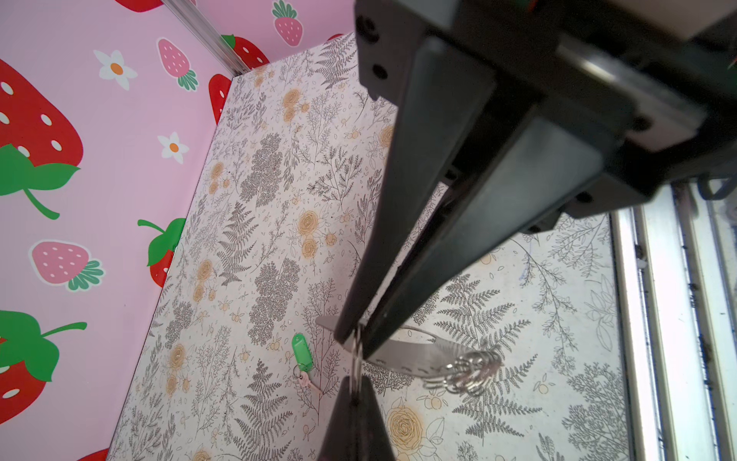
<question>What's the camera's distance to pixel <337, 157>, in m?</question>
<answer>About 0.432 m.</answer>
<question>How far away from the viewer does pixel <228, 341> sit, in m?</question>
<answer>About 0.419 m.</answer>
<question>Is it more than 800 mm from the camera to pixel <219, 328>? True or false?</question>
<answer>False.</answer>
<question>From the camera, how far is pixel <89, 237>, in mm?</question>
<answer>About 465 mm.</answer>
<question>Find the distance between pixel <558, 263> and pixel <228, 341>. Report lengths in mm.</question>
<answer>About 461 mm.</answer>
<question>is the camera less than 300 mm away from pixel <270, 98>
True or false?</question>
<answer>False.</answer>
